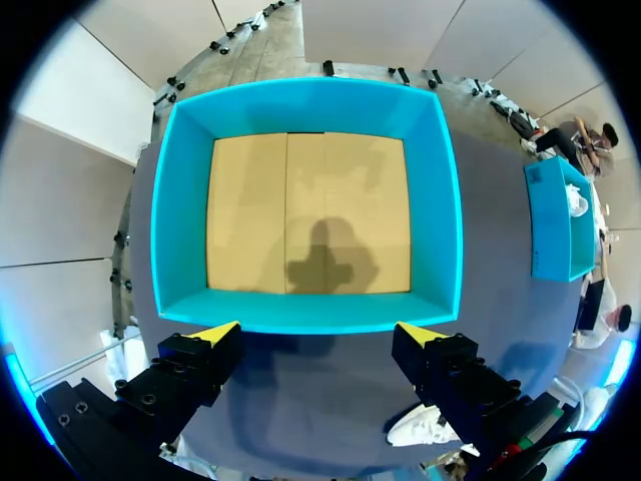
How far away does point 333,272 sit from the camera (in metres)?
0.34

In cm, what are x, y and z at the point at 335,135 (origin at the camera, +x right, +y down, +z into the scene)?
(2.8, -19.2, 33.6)

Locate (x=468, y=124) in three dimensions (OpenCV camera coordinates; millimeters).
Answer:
(1123, -908, 1103)

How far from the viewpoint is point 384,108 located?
25.3cm

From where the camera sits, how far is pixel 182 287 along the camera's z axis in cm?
26.0

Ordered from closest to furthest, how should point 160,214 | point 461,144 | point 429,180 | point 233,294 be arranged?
point 160,214 → point 429,180 → point 233,294 → point 461,144

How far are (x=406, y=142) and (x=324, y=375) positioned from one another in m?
0.45

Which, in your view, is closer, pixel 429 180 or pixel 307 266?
pixel 429 180

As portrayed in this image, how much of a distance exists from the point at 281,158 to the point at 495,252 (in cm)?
47.8

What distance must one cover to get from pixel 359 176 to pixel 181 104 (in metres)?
0.31

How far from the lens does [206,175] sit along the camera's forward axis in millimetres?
326

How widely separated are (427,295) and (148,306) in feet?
1.78

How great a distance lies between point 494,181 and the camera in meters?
0.34

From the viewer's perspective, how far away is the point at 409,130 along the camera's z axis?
302 mm

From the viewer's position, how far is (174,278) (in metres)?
0.24

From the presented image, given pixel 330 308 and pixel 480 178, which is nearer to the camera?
pixel 330 308

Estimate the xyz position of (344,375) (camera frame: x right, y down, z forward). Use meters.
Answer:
(0.047, 0.245, 0.345)

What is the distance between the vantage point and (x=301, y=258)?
1.112 ft

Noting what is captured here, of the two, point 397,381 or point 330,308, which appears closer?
point 330,308

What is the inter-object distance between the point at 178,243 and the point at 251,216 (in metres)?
0.13

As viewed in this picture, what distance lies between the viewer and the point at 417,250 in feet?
1.05

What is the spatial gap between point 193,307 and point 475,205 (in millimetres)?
524

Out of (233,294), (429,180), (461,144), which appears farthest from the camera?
(461,144)
